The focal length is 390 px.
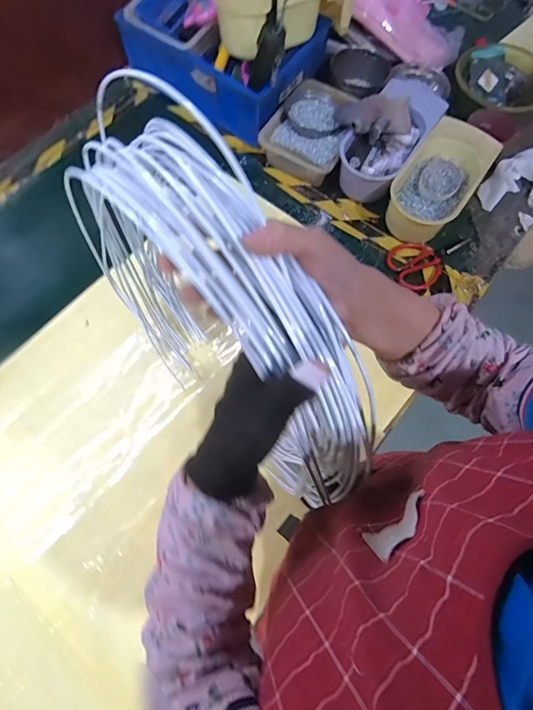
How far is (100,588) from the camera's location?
58.9 centimetres

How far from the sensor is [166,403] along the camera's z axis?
0.69m

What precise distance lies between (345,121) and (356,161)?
84 mm

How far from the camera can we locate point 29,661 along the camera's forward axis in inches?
22.18

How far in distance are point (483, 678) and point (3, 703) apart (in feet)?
2.30

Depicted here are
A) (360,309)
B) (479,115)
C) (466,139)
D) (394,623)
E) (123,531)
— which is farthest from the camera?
(479,115)

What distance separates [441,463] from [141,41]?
3.413 feet

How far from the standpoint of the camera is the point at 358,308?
0.32 m

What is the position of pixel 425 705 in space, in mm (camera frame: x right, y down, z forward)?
(73, 160, 176)

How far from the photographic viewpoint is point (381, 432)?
0.68m

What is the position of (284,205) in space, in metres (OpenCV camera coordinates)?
(0.040, -0.334, 0.858)

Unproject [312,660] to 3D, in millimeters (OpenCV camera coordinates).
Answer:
(29, 191, 241)

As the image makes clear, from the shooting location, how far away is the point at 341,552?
0.961 feet

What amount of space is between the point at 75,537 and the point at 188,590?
42.7 cm

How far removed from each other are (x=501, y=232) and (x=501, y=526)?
83.3 centimetres

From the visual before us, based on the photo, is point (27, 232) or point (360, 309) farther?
point (27, 232)

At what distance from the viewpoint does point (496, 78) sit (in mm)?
949

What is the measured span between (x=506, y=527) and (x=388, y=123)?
0.87 meters

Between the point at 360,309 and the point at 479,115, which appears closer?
the point at 360,309

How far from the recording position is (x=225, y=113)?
2.891 feet

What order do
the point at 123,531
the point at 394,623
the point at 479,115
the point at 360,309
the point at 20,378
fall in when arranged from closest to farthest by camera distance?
the point at 394,623 < the point at 360,309 < the point at 123,531 < the point at 20,378 < the point at 479,115

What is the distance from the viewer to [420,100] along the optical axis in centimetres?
83.8
